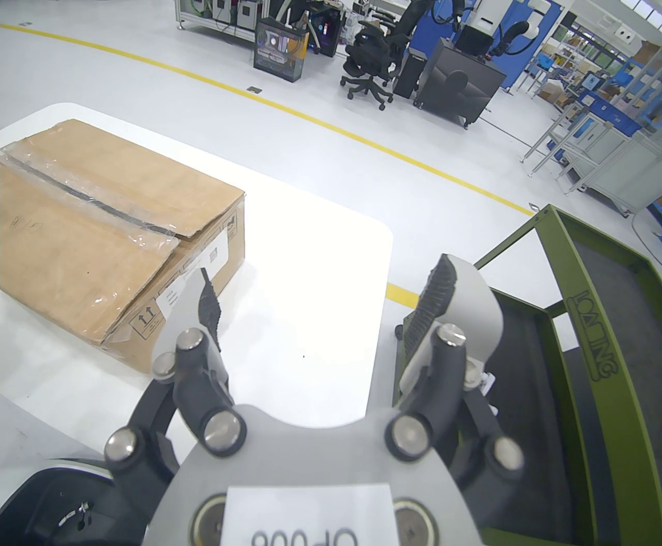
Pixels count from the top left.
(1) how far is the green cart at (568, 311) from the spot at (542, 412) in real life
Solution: I'd say 16.6 in.
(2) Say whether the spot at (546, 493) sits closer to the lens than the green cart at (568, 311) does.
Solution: no
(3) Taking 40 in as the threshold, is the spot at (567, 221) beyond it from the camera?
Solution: no
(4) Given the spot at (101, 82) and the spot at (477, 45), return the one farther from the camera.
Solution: the spot at (477, 45)
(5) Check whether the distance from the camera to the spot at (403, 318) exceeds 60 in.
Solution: no
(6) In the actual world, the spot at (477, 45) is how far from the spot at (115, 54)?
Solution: Looks like 148.4 in.
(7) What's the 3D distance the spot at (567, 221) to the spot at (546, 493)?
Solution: 26.3 in
